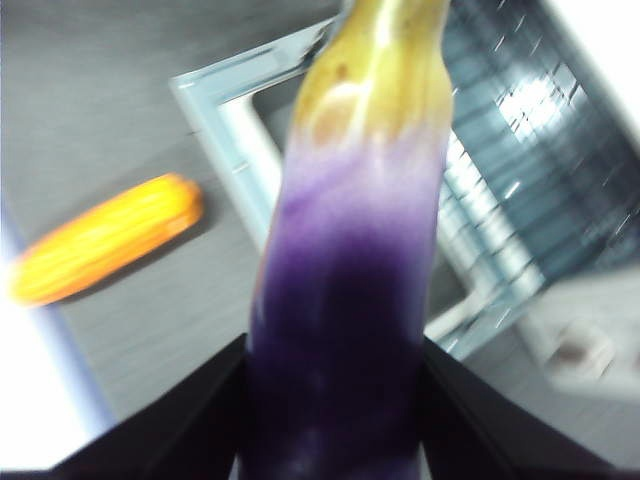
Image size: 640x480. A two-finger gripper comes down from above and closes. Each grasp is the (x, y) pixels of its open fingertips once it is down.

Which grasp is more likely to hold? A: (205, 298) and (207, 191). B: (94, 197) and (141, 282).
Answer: B

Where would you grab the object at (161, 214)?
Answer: [[87, 207], [132, 280]]

